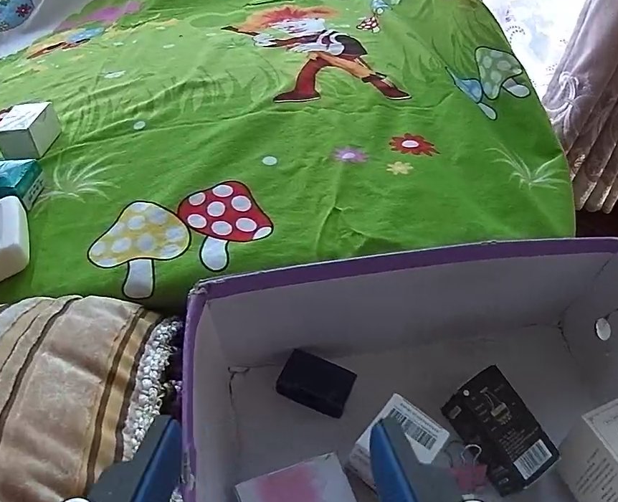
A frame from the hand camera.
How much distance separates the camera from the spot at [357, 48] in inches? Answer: It's 17.1 inches away.
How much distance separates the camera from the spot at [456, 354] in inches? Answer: It's 12.8 inches away.
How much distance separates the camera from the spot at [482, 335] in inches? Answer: It's 13.1 inches away.
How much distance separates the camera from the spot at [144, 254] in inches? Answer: It's 9.8 inches away.
